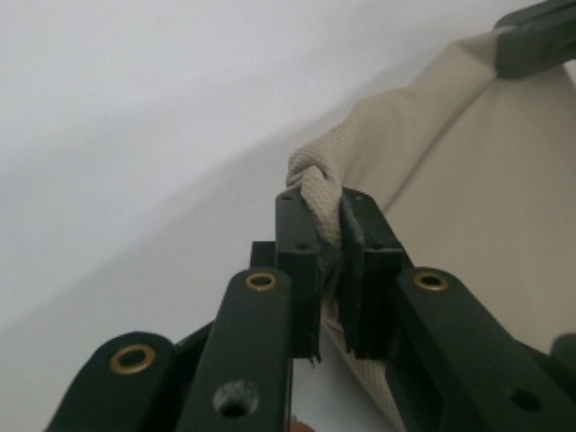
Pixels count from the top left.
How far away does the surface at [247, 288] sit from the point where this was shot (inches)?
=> About 2.9 inches.
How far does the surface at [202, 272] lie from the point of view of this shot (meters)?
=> I'd estimate 0.140 meters.
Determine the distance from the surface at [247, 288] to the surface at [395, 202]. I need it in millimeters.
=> Around 116 millimeters.
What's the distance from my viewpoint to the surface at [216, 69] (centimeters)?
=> It's about 19.4 centimeters away.
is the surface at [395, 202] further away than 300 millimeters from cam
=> No.
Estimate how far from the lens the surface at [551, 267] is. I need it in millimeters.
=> It's about 193 millimeters away.
